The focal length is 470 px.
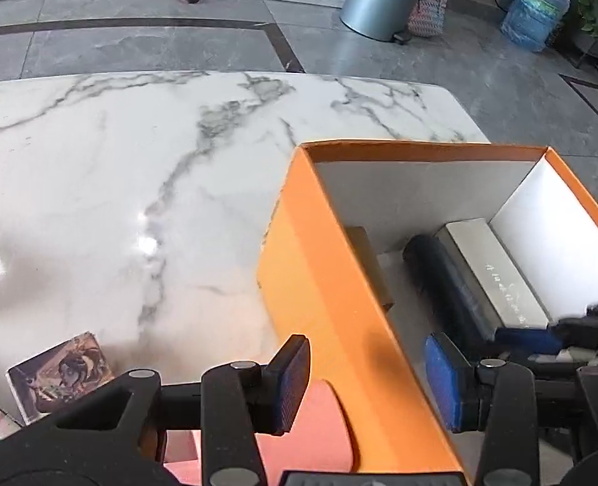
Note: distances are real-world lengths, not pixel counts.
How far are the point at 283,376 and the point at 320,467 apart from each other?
0.363ft

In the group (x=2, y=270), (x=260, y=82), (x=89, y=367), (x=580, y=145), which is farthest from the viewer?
(x=580, y=145)

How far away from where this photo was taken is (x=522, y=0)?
186.5 centimetres

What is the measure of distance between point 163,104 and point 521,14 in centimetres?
217.7

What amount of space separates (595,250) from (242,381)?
0.925 feet

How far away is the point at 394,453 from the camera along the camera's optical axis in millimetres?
173

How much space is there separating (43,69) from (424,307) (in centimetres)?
110.2

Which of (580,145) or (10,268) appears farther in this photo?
(580,145)

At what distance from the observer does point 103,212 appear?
0.999 ft

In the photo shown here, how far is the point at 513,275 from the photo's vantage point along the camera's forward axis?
1.078 feet

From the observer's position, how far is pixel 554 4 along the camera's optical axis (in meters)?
1.780

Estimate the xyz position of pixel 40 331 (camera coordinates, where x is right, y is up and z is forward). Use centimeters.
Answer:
(-15.6, -5.1, 24.1)

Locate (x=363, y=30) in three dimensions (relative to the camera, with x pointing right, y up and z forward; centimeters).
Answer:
(20.4, 73.7, 148.3)

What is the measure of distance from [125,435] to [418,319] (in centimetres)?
27.1

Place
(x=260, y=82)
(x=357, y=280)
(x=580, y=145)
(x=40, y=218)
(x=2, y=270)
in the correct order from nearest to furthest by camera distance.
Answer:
(x=357, y=280) < (x=2, y=270) < (x=40, y=218) < (x=260, y=82) < (x=580, y=145)

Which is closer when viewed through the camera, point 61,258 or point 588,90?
point 61,258

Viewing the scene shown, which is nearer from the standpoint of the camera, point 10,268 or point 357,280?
point 357,280

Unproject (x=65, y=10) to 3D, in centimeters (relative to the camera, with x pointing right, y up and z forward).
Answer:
(-74.7, 68.9, 116.3)

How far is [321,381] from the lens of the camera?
22.3cm

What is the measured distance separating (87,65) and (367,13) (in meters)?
0.932

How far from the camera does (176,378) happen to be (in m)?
0.249

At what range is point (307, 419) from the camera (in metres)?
0.200

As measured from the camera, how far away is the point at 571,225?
0.963ft
